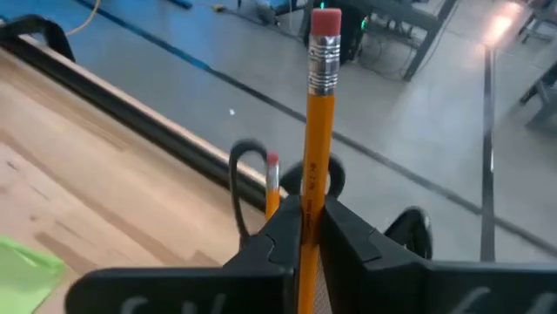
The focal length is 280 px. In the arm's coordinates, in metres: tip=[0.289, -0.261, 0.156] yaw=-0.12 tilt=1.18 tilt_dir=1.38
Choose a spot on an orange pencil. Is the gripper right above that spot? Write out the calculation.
Orange pencil: pixel (318, 122)
Spot straight below the gripper: (311, 204)
Offset right in the image: about -0.007 m, ignoring height (the point only appears right of the landing spot because of the viewpoint)
Offset up in the image: about -0.001 m
Image right, in the arm's axes = (cos(yaw), sin(yaw)) = (cos(-0.12), sin(-0.12)) = (0.993, -0.120)
Image up, in the arm's axes = (-sin(yaw), cos(yaw)) = (0.120, 0.993)
Move = offset right * image right + offset up * image up = -0.007 * (0.993, -0.120) + (-0.001) * (0.120, 0.993) = (-0.007, 0.000) m
New position = tip + move = (0.289, -0.261) + (-0.007, 0.000) = (0.282, -0.261) m
Length of the move = sqrt((-0.007)^2 + 0.000^2) = 0.007 m
Lined up (within 0.02 m)? 0.007 < 0.02, so yes
